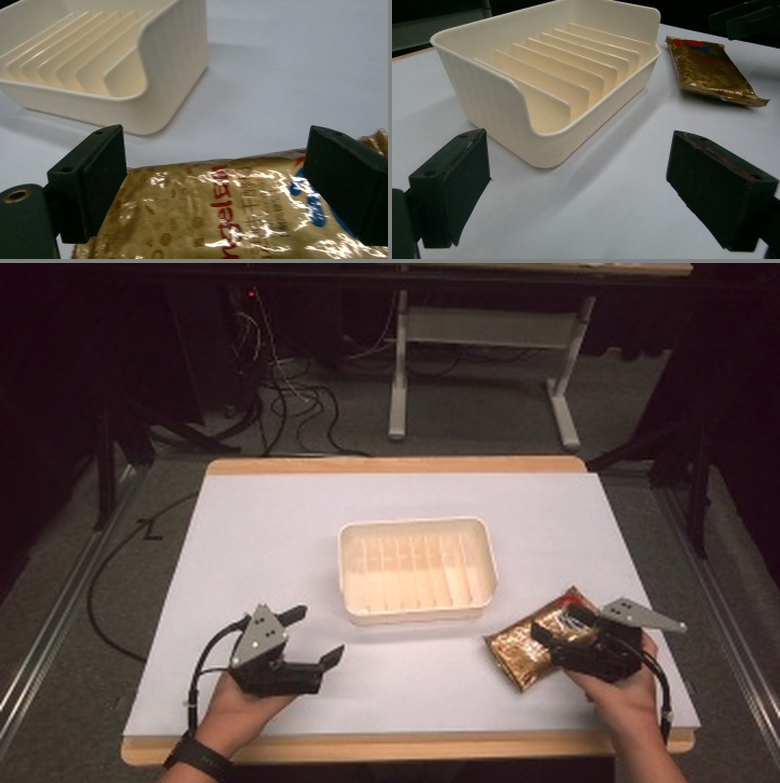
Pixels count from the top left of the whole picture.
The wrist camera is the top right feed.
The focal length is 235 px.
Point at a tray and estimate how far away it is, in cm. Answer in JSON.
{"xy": [489, 92], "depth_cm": 18.5}
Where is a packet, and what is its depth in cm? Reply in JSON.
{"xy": [710, 70], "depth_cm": 31.4}
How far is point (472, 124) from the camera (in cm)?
26.3
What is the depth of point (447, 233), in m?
0.068
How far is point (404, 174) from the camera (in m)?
0.210
